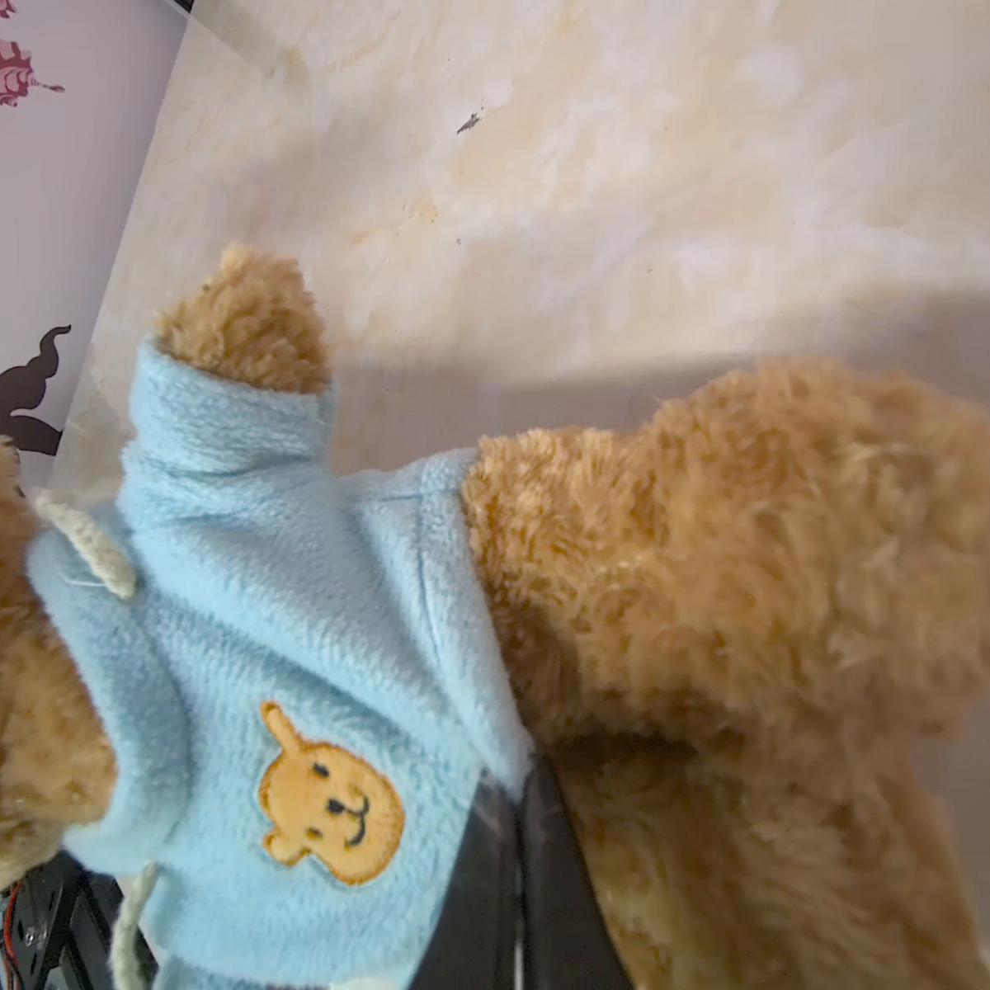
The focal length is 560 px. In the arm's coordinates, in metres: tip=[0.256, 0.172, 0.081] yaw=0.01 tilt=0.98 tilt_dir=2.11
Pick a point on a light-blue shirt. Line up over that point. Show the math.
Light-blue shirt: at (262, 617)
Going straight down, the gripper lands at: (674, 742)
Gap right in the picture ~ -0.041 m
Gap up in the picture ~ 0.026 m
Picture right, in the arm's axes = (cos(yaw), sin(yaw)) = (cos(0.01), sin(0.01)) = (1.000, 0.010)
Picture up, in the arm's axes = (-sin(yaw), cos(yaw)) = (-0.010, 1.000)
Move = gap right * picture right + gap up * picture up = -0.041 * (1.000, 0.010) + 0.026 * (-0.010, 1.000) = (-0.041, 0.026) m
Target = tip + move = (0.256, 0.172) + (-0.041, 0.026) = (0.215, 0.198) m
Length of the move = sqrt((-0.041)**2 + 0.026**2) = 0.049 m
Lined up to begin with (within 0.02 m)? 0.049 >= 0.02, so no
